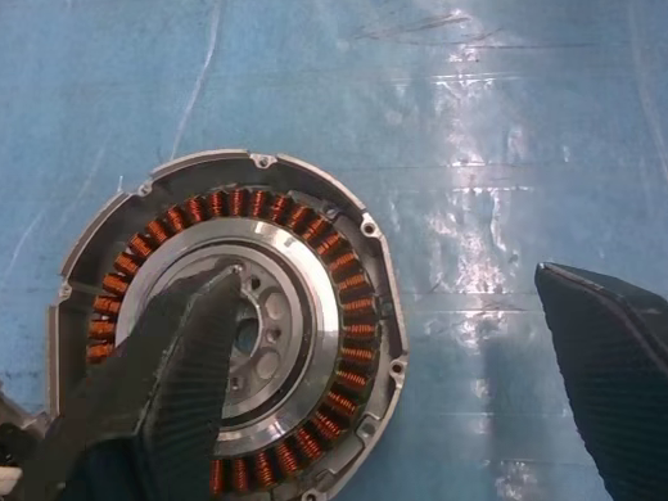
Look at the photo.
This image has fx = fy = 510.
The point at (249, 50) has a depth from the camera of 18.1 centimetres.
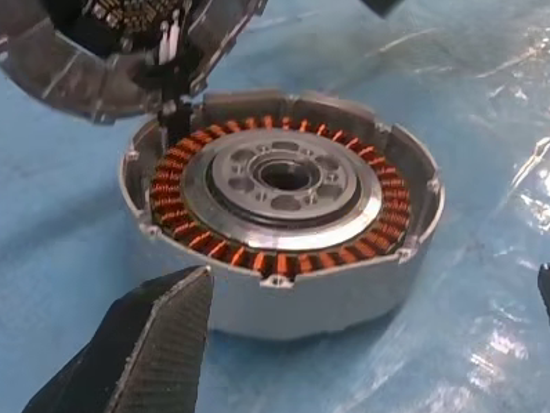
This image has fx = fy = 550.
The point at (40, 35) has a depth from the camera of 13.8 centimetres.
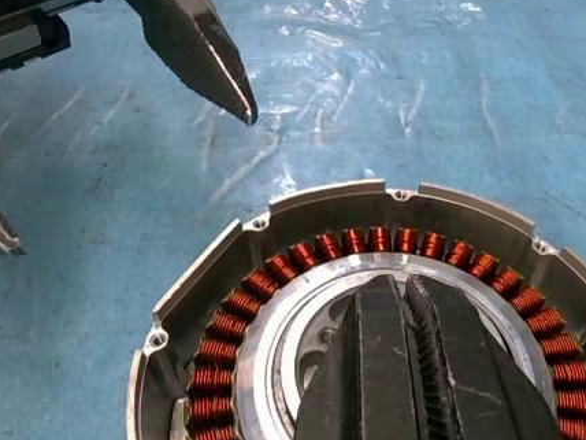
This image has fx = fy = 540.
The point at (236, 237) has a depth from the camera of 12.1 centimetres.
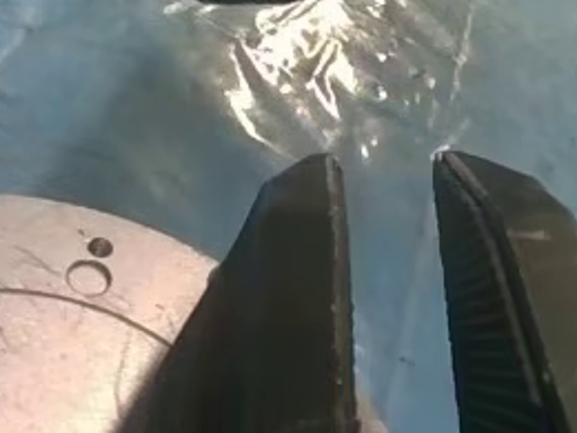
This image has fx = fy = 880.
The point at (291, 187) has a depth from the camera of 8.3 centimetres.
